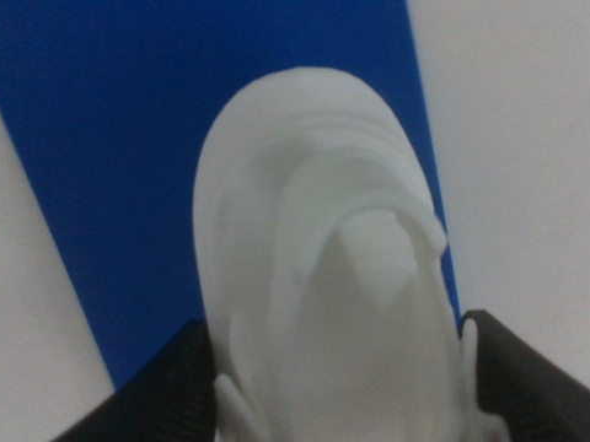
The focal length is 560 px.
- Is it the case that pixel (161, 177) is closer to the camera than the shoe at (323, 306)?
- no
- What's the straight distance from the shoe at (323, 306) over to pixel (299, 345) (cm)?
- roughly 1.1 centimeters
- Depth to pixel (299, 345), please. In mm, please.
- roughly 129 millimeters
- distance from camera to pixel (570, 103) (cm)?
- roughly 14.4 centimeters
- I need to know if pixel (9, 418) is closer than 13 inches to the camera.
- yes
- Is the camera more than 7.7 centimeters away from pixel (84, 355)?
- yes
